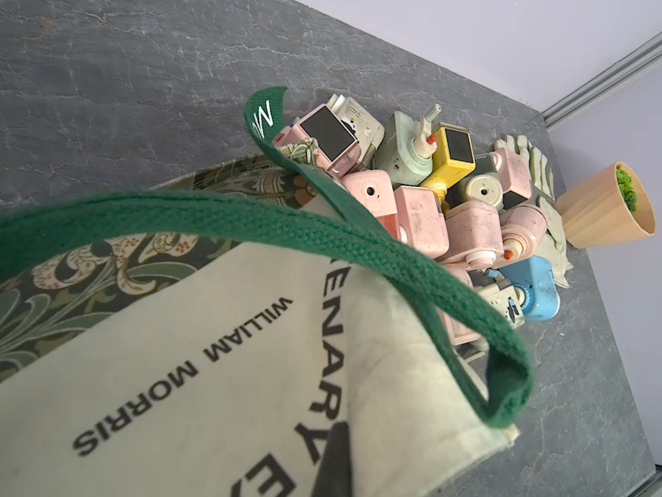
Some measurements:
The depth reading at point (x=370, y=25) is 545 millimeters.
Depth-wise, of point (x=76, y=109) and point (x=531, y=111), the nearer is point (x=76, y=109).
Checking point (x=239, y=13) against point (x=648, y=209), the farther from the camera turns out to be point (x=648, y=209).
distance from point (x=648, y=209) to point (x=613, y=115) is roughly 231 millimeters
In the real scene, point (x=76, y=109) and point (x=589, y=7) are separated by 764 millimeters, point to point.
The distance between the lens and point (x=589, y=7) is 574 millimeters.
